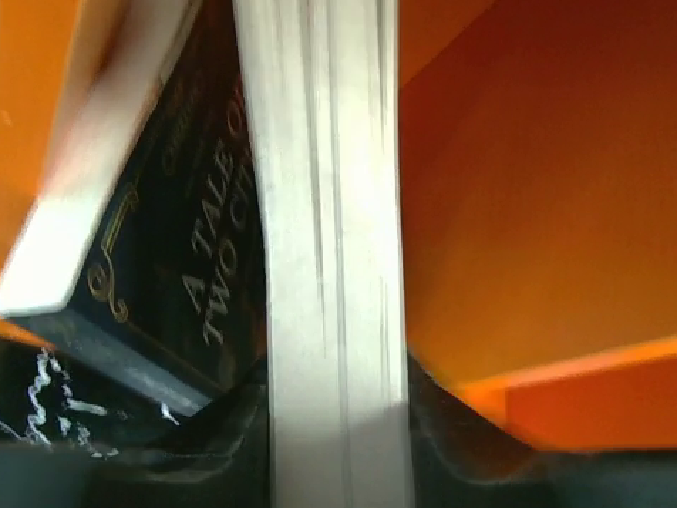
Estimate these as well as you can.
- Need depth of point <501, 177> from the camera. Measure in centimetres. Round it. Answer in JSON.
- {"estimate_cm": 26}
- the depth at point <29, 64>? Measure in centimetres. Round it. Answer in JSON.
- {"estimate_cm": 10}
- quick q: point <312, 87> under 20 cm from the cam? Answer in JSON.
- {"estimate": true}
